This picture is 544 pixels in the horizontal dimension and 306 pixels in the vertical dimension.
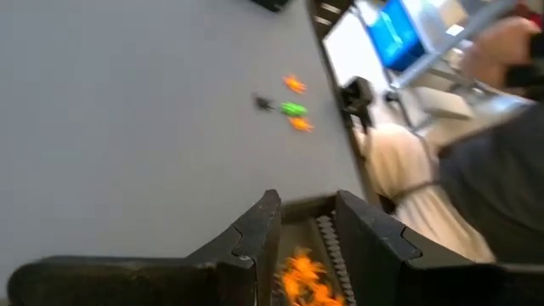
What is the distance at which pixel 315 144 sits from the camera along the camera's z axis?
39.2 centimetres

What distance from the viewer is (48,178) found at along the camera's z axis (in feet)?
0.729

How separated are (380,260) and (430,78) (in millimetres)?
2408

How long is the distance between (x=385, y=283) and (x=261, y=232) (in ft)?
0.103

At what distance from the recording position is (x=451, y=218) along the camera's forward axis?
75.8cm

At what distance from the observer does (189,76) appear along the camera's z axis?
0.336m

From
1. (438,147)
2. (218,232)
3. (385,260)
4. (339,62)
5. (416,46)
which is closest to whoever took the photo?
(385,260)

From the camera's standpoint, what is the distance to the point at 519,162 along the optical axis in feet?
2.220

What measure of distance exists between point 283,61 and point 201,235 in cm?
30.1

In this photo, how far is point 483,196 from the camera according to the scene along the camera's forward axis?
2.401 ft

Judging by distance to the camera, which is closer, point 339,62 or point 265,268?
point 265,268

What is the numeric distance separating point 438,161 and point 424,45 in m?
1.602

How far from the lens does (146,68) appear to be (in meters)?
0.312

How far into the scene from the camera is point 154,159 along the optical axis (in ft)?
0.888

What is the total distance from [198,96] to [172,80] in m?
0.034

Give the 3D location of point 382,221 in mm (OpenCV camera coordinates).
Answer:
(29, 18, 75)

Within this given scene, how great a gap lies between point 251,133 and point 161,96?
110mm

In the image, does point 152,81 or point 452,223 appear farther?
point 452,223

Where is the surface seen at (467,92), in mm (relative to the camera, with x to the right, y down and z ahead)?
(1437, -474, 2033)

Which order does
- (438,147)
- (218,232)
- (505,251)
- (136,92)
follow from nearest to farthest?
(218,232)
(136,92)
(505,251)
(438,147)

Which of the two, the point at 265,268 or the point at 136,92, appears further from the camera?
the point at 136,92

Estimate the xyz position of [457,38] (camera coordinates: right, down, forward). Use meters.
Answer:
(1.103, -0.706, 1.640)

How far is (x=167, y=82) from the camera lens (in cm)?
31.7
